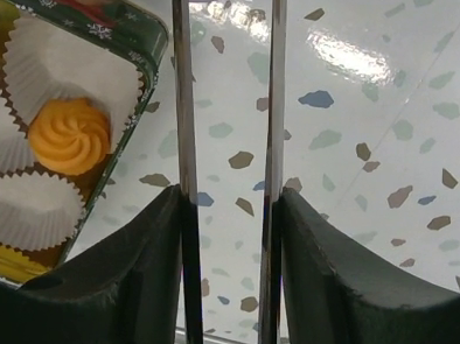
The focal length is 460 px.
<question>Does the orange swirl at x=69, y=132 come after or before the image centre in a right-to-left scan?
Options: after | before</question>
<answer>after</answer>
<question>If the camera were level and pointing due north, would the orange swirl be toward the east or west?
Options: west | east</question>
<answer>west</answer>
